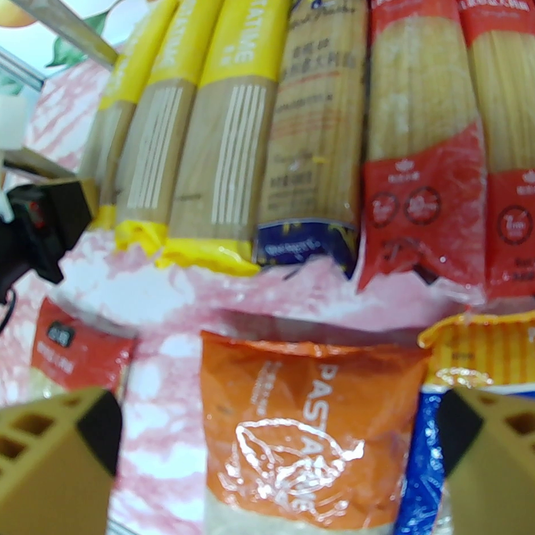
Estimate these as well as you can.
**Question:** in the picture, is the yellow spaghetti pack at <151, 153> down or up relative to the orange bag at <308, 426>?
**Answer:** up

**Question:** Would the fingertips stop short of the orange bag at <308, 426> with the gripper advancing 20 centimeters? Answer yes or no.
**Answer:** no

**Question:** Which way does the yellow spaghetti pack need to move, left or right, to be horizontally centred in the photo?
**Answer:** right

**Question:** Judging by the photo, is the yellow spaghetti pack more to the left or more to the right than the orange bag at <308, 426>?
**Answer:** left

